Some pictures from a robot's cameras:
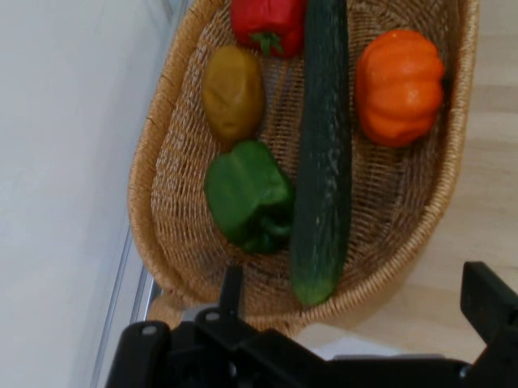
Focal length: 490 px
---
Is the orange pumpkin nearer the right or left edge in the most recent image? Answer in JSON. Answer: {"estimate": "right"}
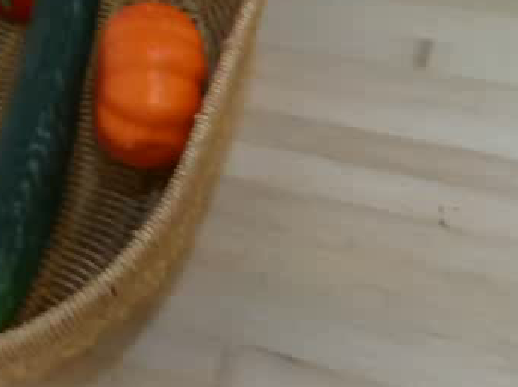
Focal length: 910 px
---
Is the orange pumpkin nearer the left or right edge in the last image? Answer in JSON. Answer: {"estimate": "left"}
